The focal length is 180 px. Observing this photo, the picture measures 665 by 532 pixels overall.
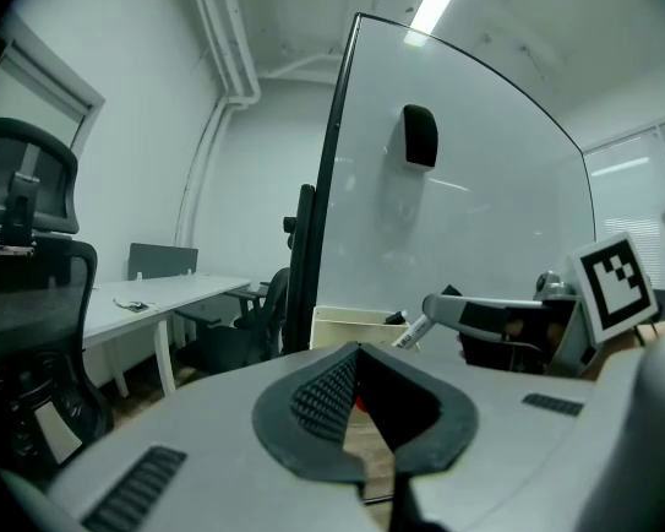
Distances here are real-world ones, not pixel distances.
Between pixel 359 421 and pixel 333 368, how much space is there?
145 mm

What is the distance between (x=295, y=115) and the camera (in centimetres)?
172.6

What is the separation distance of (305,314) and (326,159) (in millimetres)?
226

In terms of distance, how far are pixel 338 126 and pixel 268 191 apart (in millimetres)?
1756

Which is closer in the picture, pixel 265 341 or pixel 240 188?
pixel 265 341

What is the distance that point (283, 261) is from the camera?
1824 mm

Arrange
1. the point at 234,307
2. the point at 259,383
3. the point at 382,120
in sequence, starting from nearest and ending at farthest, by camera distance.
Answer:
the point at 259,383 < the point at 382,120 < the point at 234,307

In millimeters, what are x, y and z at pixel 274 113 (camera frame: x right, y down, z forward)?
(-715, -1732, 1718)

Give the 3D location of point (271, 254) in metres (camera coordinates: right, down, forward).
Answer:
(-0.612, -0.112, 1.821)

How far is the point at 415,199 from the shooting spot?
0.26m

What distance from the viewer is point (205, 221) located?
178.1 cm

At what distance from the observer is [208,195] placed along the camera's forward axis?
5.794 ft

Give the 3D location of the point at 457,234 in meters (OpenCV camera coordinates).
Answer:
(0.210, -0.051, 0.267)

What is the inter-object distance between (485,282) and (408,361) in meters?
0.32

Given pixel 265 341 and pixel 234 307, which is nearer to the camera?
pixel 265 341

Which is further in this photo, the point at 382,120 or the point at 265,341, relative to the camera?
the point at 265,341

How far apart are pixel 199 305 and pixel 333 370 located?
1262mm

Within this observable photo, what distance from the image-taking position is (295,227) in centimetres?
24.5

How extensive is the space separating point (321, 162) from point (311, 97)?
2369mm

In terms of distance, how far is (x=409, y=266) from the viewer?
265mm

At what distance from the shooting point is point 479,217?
0.878 feet

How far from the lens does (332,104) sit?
0.809 feet

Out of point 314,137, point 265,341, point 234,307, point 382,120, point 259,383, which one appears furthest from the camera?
point 314,137
